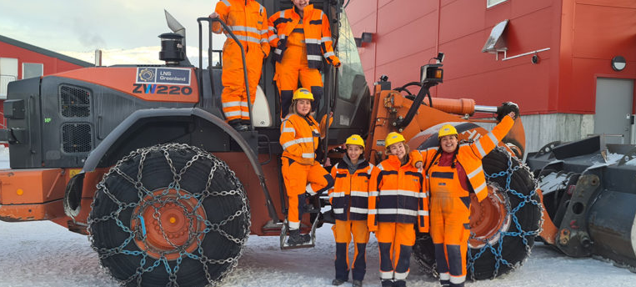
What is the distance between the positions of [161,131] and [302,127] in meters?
1.26

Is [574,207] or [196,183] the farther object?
[574,207]

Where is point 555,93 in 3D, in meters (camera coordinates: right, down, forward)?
(4.87, -1.03, 10.58)

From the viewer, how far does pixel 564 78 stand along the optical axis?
412 inches

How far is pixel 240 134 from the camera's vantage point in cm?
429

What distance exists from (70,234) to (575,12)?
32.5 ft

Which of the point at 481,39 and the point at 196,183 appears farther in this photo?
the point at 481,39

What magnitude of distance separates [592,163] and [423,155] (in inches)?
92.7

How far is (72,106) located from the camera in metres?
4.70

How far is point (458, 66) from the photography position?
14159mm

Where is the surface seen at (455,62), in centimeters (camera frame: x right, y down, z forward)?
(379, -224, 1429)

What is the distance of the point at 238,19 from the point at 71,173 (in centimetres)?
199

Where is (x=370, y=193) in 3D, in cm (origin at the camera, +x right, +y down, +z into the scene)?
(43, 42, 427)

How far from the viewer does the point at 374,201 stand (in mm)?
4241

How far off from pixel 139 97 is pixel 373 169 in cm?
214

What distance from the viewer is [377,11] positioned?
64.1 ft

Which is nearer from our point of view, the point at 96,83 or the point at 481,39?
the point at 96,83

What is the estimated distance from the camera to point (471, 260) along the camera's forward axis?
14.5 ft

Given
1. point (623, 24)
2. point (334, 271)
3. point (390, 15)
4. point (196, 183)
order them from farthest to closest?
point (390, 15) → point (623, 24) → point (334, 271) → point (196, 183)

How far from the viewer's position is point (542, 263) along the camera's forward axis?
5057 mm

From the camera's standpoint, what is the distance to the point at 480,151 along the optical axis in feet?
13.8

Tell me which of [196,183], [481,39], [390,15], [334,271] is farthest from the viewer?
[390,15]

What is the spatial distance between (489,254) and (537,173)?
2264 millimetres
